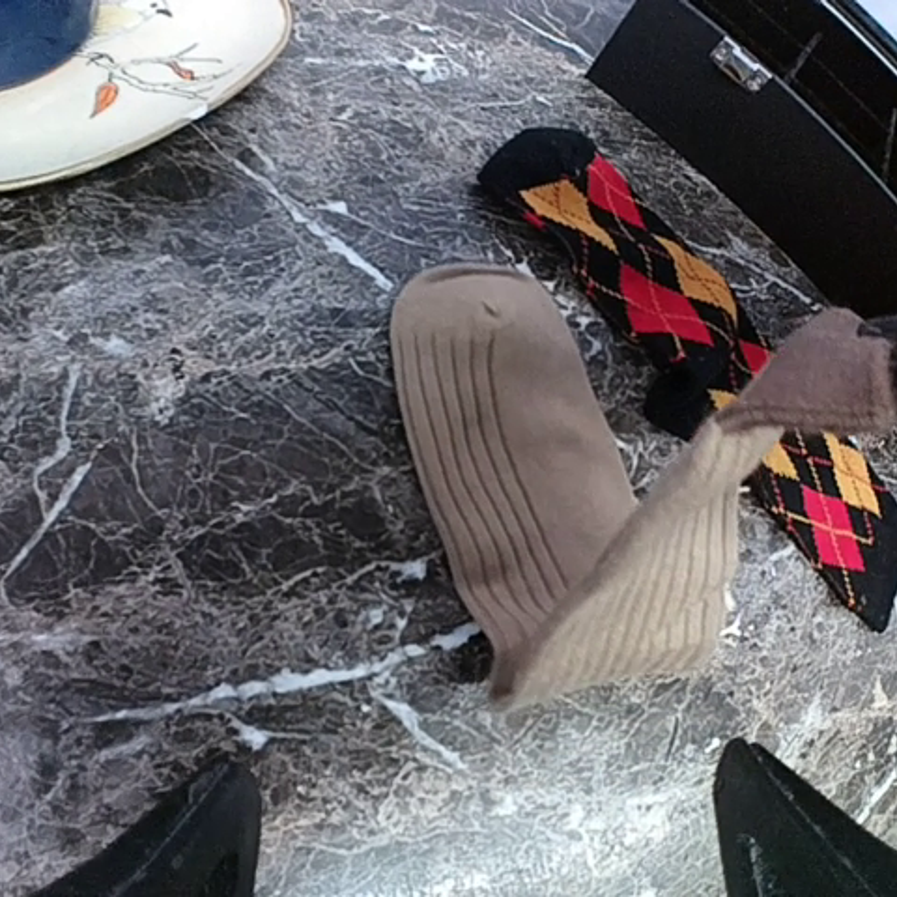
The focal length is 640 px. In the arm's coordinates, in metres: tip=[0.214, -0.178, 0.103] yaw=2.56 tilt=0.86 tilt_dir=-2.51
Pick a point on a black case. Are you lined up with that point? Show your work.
Black case: pixel (770, 169)
Spot straight below the gripper: (366, 742)
Error right in the picture: about 0.192 m
Error up in the picture: about 0.264 m
Picture right, in the arm's axes = (cos(yaw), sin(yaw)) = (cos(2.56), sin(2.56)) = (-0.836, 0.549)
Picture up, in the arm's axes = (-sin(yaw), cos(yaw)) = (-0.549, -0.836)
Move = error right * picture right + error up * picture up = 0.192 * (-0.836, 0.549) + 0.264 * (-0.549, -0.836) = (-0.305, -0.115) m
Goal = tip + move = (0.214, -0.178) + (-0.305, -0.115) = (-0.091, -0.293) m
Distance to move = sqrt((-0.305)^2 + (-0.115)^2) = 0.326 m
Lined up (within 0.02 m)? 0.326 >= 0.02, so no
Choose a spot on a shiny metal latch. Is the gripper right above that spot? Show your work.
Shiny metal latch: pixel (739, 64)
Spot straight below the gripper: (366, 742)
Error right in the picture: about 0.149 m
Error up in the picture: about 0.289 m
Picture right, in the arm's axes = (cos(yaw), sin(yaw)) = (cos(2.56), sin(2.56)) = (-0.836, 0.549)
Picture up, in the arm's axes = (-sin(yaw), cos(yaw)) = (-0.549, -0.836)
Move = error right * picture right + error up * picture up = 0.149 * (-0.836, 0.549) + 0.289 * (-0.549, -0.836) = (-0.283, -0.160) m
Goal = tip + move = (0.214, -0.178) + (-0.283, -0.160) = (-0.069, -0.338) m
Distance to move = sqrt((-0.283)^2 + (-0.160)^2) = 0.325 m
Lined up (within 0.02 m)? 0.325 >= 0.02, so no
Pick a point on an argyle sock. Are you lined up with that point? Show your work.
Argyle sock: pixel (677, 299)
Spot straight below the gripper: (366, 742)
Error right in the picture: about 0.126 m
Error up in the picture: about 0.174 m
Picture right, in the arm's axes = (cos(yaw), sin(yaw)) = (cos(2.56), sin(2.56)) = (-0.836, 0.549)
Picture up, in the arm's axes = (-sin(yaw), cos(yaw)) = (-0.549, -0.836)
Move = error right * picture right + error up * picture up = 0.126 * (-0.836, 0.549) + 0.174 * (-0.549, -0.836) = (-0.201, -0.076) m
Goal = tip + move = (0.214, -0.178) + (-0.201, -0.076) = (0.013, -0.254) m
Distance to move = sqrt((-0.201)^2 + (-0.076)^2) = 0.215 m
Lined up (within 0.02 m)? 0.215 >= 0.02, so no
